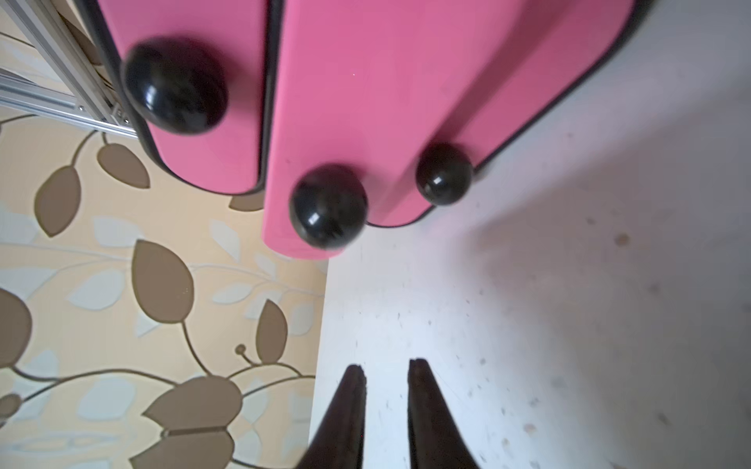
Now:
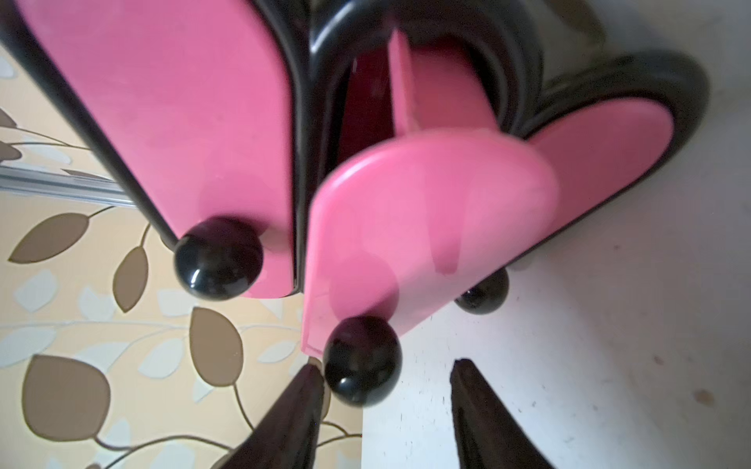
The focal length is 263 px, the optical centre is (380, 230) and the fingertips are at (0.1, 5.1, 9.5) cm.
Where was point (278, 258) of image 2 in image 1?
[243, 122]
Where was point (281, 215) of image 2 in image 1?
[252, 52]
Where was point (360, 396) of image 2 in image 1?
[323, 237]
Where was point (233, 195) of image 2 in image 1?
[200, 13]
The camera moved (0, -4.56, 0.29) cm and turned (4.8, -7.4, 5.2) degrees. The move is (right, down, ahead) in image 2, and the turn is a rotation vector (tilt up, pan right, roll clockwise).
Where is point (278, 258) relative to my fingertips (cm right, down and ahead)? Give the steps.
Match in image 1: (243, 122)
Lens distortion: small, but non-square pixels can throw off triangulation
Depth ≈ 11.7 cm
Right of the camera = (x - centre x) × depth / focal length = (278 - 380) × 11.7 / 263 = -4.5 cm
Down from the camera = (y - centre y) × depth / focal length = (258 - 230) × 11.7 / 263 = 1.2 cm
From the fingertips = (right, down, depth) - fingertips = (-4.5, 1.2, 11.7) - (0.1, 5.1, 9.5) = (-4.6, -3.9, 2.2) cm
Would closing now pinch that exact spot? no
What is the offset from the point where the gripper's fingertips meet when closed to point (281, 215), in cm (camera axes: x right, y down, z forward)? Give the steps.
Match in image 1: (252, 52)
Lens distortion: small
Corrected for the turn = (252, 52) rotated by (-4.8, 7.4, -5.2) degrees = (284, 100)
Disparity in y = 100 - 215 = -115 px
Pixels from centre = 100 - 230 = -130 px
Depth = (focal length × move down - pixels from centre × move ahead) / disparity = (263 × (-4.56) - (-130) × 0.29) / (-115) = (-1199.28 - (-37.7)) / (-115) = -1161.58 / (-115) = 10.1 cm
Right of the camera = (x - centre x) × depth / focal length = (281 - 380) × 10.1 / 263 = -3.8 cm
Down from the camera = (y - centre y) × depth / focal length = (215 - 230) × 10.1 / 263 = -0.6 cm
From the fingertips = (right, down, depth) - fingertips = (-3.8, -0.6, 10.1) - (0.1, 5.1, 9.5) = (-3.9, -5.7, 0.6) cm
Would closing now pinch that exact spot? no
